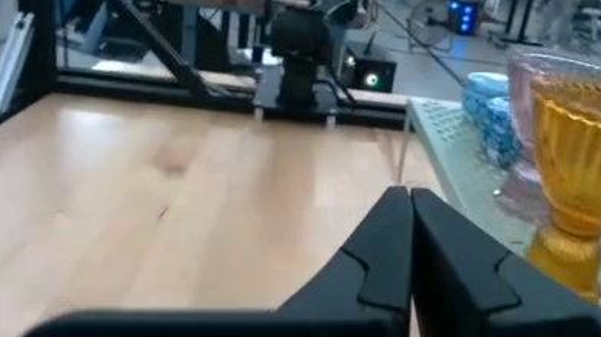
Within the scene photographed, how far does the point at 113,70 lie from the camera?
0.848m

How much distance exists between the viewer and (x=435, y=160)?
359 millimetres

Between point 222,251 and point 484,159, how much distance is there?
0.238m

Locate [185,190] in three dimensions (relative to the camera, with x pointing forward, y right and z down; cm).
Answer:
(54.5, -11.7, 2.1)

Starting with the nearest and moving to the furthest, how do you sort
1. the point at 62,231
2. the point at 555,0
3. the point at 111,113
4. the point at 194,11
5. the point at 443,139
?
the point at 443,139 < the point at 62,231 < the point at 111,113 < the point at 194,11 < the point at 555,0

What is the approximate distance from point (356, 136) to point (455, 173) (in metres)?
0.403

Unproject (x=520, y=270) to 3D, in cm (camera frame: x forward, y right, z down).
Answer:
(6.7, 3.0, 1.4)

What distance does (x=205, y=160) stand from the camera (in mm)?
608

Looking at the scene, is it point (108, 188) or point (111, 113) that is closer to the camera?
point (108, 188)

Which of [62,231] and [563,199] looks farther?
[62,231]

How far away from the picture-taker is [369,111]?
0.784 meters

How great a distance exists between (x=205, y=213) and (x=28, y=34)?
39.1 centimetres

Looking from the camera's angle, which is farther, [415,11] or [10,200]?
[415,11]

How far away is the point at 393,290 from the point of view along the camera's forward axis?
2.50 inches

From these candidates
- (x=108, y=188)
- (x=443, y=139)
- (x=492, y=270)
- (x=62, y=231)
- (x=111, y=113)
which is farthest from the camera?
(x=111, y=113)

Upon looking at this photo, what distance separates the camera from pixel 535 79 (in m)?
0.207

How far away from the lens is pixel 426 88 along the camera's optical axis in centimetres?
376.6

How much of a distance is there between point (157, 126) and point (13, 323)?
1.157 feet

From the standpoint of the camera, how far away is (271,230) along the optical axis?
492 millimetres

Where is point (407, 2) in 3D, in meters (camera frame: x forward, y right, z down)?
(5.063, 1.132, -1.759)

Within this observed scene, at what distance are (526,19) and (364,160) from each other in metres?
5.133

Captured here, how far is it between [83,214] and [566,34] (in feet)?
17.795

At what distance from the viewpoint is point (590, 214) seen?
0.190 metres
